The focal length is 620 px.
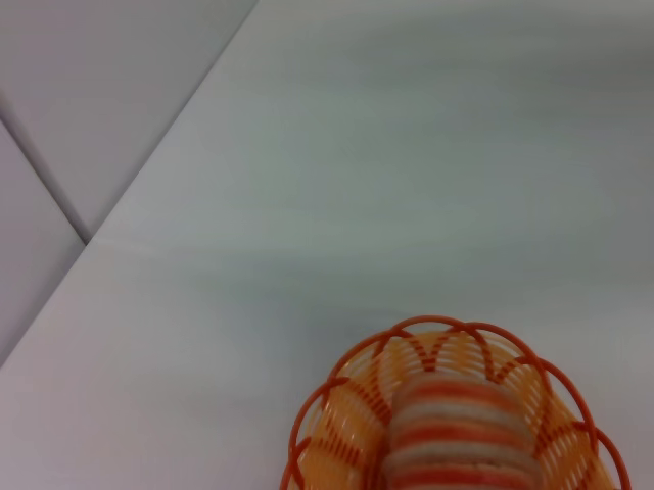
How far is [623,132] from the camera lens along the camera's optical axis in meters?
0.420

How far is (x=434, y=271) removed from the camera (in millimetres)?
369

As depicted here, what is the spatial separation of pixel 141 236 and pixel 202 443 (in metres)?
0.165

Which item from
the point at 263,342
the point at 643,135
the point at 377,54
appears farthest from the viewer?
the point at 377,54

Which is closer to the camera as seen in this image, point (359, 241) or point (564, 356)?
point (564, 356)

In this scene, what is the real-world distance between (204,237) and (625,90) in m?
0.315

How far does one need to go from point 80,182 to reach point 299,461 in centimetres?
26.0

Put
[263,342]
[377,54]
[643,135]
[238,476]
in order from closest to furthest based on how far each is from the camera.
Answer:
[238,476] < [263,342] < [643,135] < [377,54]

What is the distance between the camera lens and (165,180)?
46.5 centimetres

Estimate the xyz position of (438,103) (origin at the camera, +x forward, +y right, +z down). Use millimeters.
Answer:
(473, 90, -110)

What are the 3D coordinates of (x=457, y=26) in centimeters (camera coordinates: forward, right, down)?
(54.0, 11.8, -19.1)

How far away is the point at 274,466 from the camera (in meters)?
0.307

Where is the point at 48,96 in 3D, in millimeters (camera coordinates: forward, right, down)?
(384, -166, -93)

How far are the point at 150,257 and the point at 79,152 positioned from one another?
84 mm

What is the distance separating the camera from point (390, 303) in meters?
0.359

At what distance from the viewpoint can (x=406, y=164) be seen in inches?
17.09

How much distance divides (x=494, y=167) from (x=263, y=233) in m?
0.160

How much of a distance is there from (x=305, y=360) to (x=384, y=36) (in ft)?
1.081

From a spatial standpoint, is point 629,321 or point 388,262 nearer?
point 629,321

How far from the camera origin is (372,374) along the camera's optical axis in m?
0.279

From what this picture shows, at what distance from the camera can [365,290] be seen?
1.207 ft

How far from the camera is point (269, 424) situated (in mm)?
322

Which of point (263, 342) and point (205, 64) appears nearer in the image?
point (263, 342)
